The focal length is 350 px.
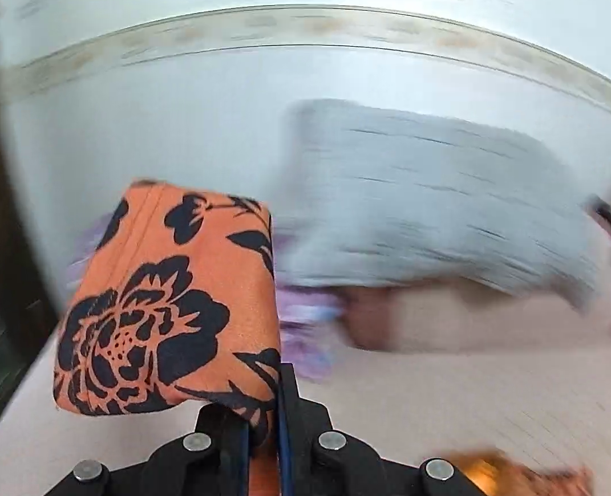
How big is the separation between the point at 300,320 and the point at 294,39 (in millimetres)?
590

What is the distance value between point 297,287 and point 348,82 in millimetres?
479

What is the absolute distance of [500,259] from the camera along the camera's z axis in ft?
1.623

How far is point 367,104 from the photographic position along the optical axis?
733 mm

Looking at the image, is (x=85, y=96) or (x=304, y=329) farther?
(x=85, y=96)

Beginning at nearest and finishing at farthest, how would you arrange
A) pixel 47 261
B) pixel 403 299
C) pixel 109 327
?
1. pixel 109 327
2. pixel 403 299
3. pixel 47 261

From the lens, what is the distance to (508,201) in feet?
1.704

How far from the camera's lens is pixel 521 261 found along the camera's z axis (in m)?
0.493

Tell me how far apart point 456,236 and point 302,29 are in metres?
0.534

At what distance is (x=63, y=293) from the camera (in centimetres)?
89.8

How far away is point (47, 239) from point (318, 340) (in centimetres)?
90.0

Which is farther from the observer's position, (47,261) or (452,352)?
(47,261)

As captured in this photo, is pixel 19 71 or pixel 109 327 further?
pixel 19 71

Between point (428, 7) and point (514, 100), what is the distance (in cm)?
29.6

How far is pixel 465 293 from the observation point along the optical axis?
0.566 metres

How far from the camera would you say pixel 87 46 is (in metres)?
0.661

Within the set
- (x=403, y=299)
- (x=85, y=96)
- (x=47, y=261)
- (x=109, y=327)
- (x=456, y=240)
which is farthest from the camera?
(x=47, y=261)

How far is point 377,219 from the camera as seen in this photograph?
0.507 m

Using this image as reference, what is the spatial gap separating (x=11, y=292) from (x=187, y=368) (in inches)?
37.83

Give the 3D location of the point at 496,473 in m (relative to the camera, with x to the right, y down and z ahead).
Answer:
(0.269, 0.285, 0.346)

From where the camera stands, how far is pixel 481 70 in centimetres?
67.8

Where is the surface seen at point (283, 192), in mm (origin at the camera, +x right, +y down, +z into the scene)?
(-51, -131, 833)

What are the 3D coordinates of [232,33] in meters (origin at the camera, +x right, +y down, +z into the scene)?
(-0.143, -0.484, 0.668)
